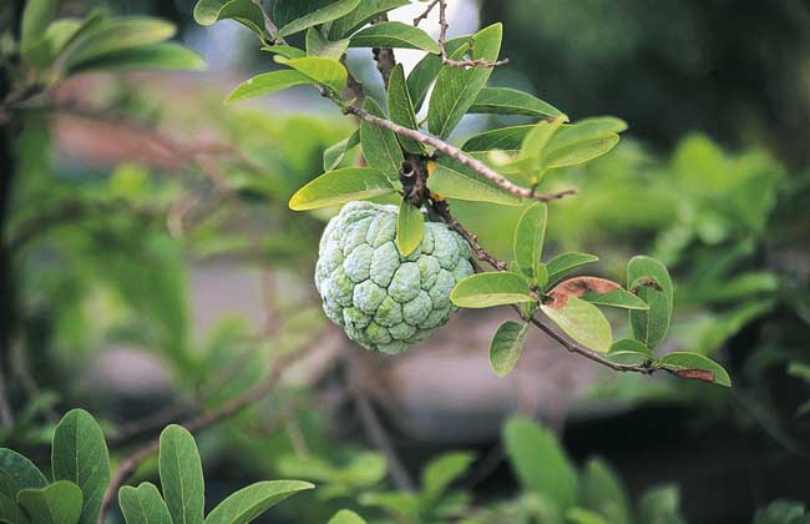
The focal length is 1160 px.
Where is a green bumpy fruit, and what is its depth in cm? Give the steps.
Pixel: (388, 277)
Opposite edges: (319, 248), (456, 308)
Size in pixels = sqrt((456 - 319)**2 + (308 - 248)**2) = 150 px
True size ~ 7.4 cm
Distance from the camera = focal length * true size / size in pixels = 1160 * 7.4 / 150 = 57.2 cm
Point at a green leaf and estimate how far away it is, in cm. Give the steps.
Pixel: (146, 59)
Opposite edges: (72, 69), (201, 56)
Size in pixels = sqrt((201 - 72)**2 + (69 - 56)**2) = 130 px
True size ~ 8.8 cm
Distance from the camera = focal length * true size / size in pixels = 1160 * 8.8 / 130 = 78.5 cm
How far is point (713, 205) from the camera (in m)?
0.90
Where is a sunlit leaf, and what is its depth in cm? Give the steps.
Pixel: (462, 84)
Opposite edges: (433, 132), (500, 24)
Size in pixels = sqrt((500 - 433)**2 + (132 - 24)**2) = 127 px
True size ~ 6.3 cm
Distance from the camera = focal length * true size / size in pixels = 1160 * 6.3 / 127 = 57.5 cm
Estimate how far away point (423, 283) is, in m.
0.57
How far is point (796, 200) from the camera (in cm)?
92.1
